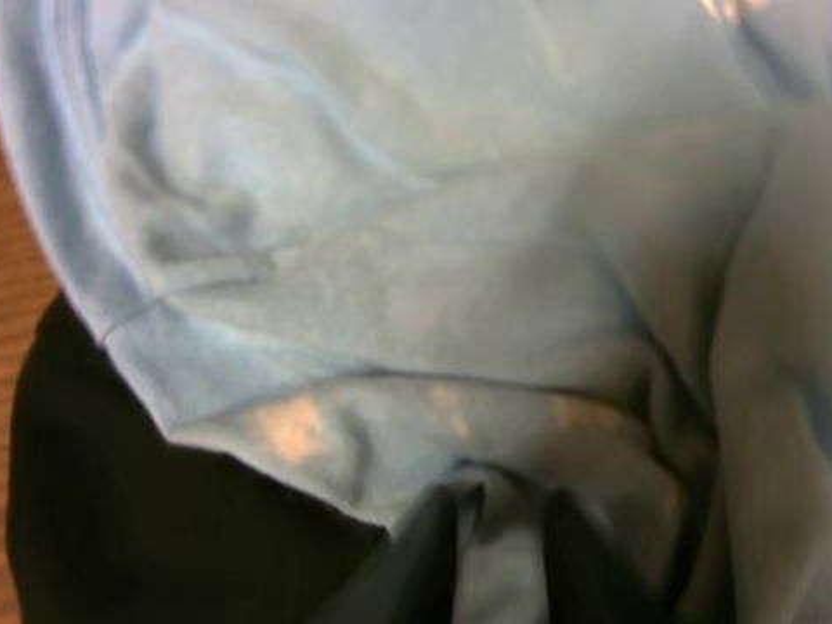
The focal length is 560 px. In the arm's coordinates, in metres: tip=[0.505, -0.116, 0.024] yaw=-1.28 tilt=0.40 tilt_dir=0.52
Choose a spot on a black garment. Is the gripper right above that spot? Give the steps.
Black garment: pixel (158, 536)
Spot straight below the gripper: (500, 500)
Offset right in the image ≈ -0.077 m
Offset up in the image ≈ -0.018 m
Image right, in the arm's axes = (cos(yaw), sin(yaw)) = (cos(-1.28), sin(-1.28)) = (0.287, -0.958)
Image up, in the arm's axes = (-sin(yaw), cos(yaw)) = (0.958, 0.287)
Move = offset right · image right + offset up · image up = -0.077 · (0.287, -0.958) + (-0.018) · (0.958, 0.287) = (-0.039, 0.069) m
New position = tip + move = (0.505, -0.116) + (-0.039, 0.069) = (0.466, -0.047) m
Distance to move = √((-0.039)² + 0.069²) = 0.079 m
Lined up (within 0.02 m)? 0.079 ≥ 0.02, so no
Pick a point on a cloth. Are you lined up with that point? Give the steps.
Cloth: pixel (512, 245)
Spot straight below the gripper: (500, 500)
Offset right in the image ≈ 0.002 m
Offset up in the image ≈ 0.045 m
Image right, in the arm's axes = (cos(yaw), sin(yaw)) = (cos(-1.28), sin(-1.28)) = (0.287, -0.958)
Image up, in the arm's axes = (-sin(yaw), cos(yaw)) = (0.958, 0.287)
Move = offset right · image right + offset up · image up = 0.002 · (0.287, -0.958) + 0.045 · (0.958, 0.287) = (0.044, 0.011) m
New position = tip + move = (0.505, -0.116) + (0.044, 0.011) = (0.549, -0.105) m
Distance to move = √(0.044² + 0.011²) = 0.045 m
Lined up (within 0.02 m)? 0.045 ≥ 0.02, so no
